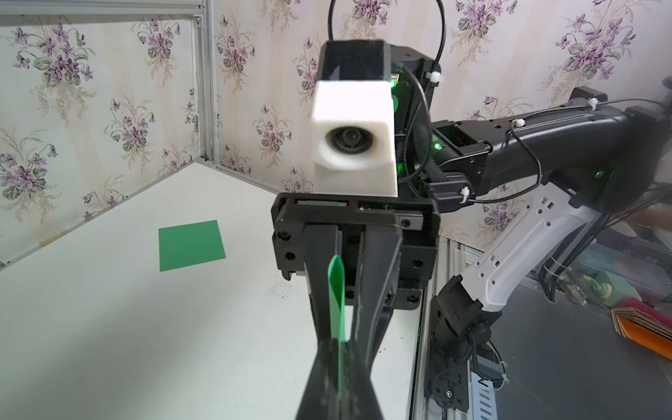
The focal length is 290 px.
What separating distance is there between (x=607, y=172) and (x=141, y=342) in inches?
26.46

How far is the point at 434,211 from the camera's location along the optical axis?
0.177 meters

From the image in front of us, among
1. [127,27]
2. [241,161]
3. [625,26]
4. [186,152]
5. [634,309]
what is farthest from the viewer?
[241,161]

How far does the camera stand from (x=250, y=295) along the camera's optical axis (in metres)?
0.565

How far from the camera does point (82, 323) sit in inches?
18.68

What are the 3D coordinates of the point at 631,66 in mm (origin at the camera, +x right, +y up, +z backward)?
(553, 252, -513)

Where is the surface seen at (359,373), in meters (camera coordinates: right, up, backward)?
(0.006, -0.040, -0.079)

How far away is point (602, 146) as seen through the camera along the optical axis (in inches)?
12.00

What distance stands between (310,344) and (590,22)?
0.747 m

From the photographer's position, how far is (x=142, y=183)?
0.763 m

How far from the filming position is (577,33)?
1.701 ft

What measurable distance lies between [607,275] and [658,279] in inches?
6.53

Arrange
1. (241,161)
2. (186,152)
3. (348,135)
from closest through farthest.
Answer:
1. (348,135)
2. (186,152)
3. (241,161)

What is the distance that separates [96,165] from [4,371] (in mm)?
378

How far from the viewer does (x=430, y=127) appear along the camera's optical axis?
0.225 meters

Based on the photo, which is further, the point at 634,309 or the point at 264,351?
the point at 634,309

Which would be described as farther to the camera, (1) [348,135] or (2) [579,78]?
(2) [579,78]

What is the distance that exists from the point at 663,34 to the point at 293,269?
0.741 m

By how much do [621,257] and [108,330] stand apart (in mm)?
1196

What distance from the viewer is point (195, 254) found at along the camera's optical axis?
616 millimetres

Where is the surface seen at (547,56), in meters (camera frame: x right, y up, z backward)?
(0.424, 0.289, -0.553)

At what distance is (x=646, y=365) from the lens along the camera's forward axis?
61.5cm

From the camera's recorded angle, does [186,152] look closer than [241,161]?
Yes
